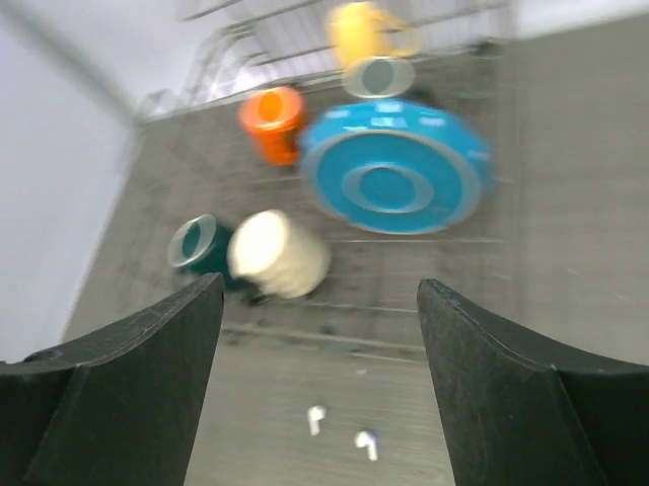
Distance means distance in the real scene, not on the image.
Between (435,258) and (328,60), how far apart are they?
0.408 metres

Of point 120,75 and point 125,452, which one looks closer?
point 125,452

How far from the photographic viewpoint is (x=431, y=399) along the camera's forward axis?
17.12 inches

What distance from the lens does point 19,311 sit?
2.374ft

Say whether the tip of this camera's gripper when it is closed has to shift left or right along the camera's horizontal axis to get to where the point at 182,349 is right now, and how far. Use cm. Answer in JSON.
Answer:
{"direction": "left", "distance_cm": 3.7}

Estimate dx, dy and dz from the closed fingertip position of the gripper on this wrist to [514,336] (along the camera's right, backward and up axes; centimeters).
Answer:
(4.6, 6.0, -0.3)

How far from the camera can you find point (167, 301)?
11.6 cm

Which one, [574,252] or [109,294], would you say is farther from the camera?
[109,294]

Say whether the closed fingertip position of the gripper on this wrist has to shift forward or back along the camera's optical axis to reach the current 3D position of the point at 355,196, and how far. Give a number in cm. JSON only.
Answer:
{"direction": "forward", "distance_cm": 28.3}

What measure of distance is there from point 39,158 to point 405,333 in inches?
29.84

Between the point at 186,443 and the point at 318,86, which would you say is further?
the point at 318,86

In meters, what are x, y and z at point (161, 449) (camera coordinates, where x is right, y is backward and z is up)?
(-0.040, -0.097, -0.051)

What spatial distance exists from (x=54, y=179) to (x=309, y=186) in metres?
0.632

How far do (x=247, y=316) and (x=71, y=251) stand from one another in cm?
48.6

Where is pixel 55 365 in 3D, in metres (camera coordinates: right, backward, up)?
(-0.047, -0.068, -0.021)

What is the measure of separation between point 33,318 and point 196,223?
0.477 m

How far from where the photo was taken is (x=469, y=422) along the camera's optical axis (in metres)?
0.099

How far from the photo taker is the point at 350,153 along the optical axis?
1.237 feet

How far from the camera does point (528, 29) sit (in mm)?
588

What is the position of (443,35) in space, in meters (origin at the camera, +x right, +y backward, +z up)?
(0.186, -0.622, 0.327)

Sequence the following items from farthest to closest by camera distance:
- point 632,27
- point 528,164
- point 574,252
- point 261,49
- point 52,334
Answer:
1. point 52,334
2. point 261,49
3. point 632,27
4. point 528,164
5. point 574,252

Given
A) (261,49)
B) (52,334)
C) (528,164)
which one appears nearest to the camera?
(528,164)

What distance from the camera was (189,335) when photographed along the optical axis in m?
0.116

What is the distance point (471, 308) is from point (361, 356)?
1.291 ft

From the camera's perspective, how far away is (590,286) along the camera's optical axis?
422mm

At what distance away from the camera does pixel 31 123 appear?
74.8 centimetres

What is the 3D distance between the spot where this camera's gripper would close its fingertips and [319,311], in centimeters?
39.0
